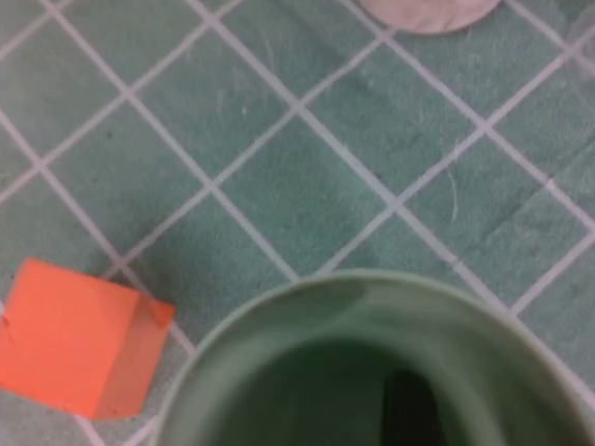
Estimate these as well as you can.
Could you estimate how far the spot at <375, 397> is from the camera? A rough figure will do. About 18 centimetres.
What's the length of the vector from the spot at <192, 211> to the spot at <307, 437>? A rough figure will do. About 9 centimetres.
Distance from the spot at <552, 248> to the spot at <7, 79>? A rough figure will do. About 21 centimetres.
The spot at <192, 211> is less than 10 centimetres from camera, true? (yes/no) No.
